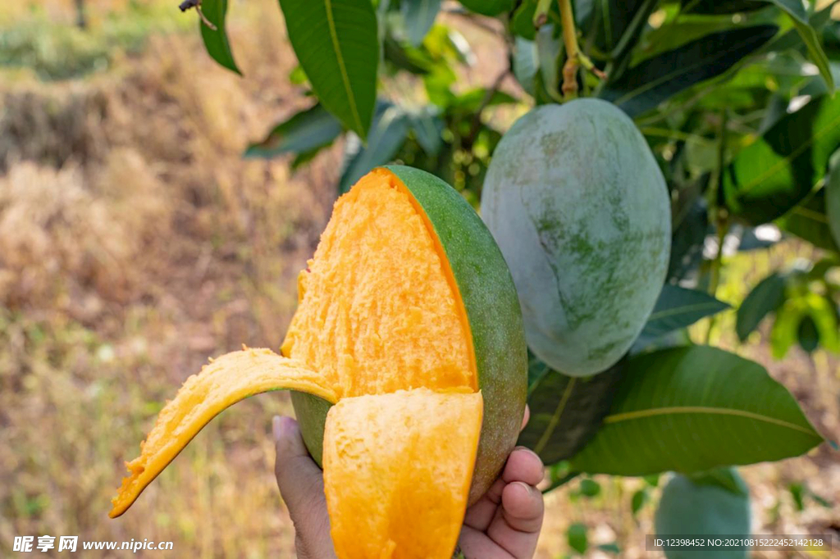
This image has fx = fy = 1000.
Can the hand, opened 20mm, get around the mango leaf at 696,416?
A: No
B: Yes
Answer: A
